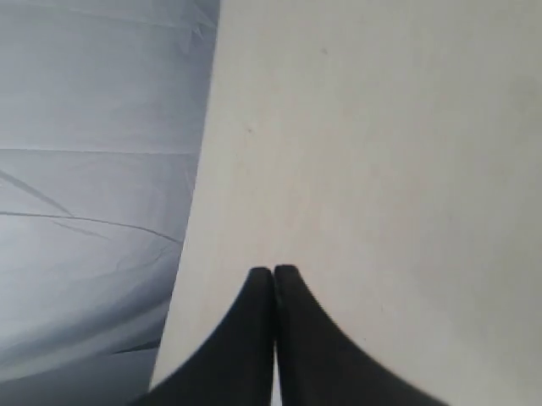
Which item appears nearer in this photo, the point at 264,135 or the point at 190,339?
the point at 264,135

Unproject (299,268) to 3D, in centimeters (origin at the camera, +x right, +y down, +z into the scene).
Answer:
(3.1, 8.8, 43.9)

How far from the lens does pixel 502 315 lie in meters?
0.244

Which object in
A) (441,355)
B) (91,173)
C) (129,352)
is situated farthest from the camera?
(129,352)

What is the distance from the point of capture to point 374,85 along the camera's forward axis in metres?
0.345

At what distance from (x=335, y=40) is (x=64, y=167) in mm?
608

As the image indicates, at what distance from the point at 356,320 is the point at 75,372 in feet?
3.159

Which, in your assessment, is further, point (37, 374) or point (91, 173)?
point (37, 374)

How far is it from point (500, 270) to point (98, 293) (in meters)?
0.912

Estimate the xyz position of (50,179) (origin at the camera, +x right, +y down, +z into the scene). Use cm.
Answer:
(-41.2, -1.1, 78.9)

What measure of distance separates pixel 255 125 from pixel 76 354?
32.29 inches

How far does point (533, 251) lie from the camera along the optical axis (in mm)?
229

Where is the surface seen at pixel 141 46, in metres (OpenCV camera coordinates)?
(-0.229, -0.249, 0.750)

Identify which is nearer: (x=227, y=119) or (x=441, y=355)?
(x=441, y=355)

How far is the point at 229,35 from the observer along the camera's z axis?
2.063 ft

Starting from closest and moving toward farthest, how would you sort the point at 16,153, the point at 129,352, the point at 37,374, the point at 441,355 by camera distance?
the point at 441,355, the point at 16,153, the point at 37,374, the point at 129,352

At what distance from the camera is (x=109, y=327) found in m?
1.029

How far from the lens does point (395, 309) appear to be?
0.318 meters

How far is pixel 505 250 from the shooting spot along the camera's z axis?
0.244 meters

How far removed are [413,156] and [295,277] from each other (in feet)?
0.746

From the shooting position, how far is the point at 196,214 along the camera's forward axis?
74.6cm

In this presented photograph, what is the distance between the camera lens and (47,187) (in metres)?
0.794

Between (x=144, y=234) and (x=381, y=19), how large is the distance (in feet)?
2.465
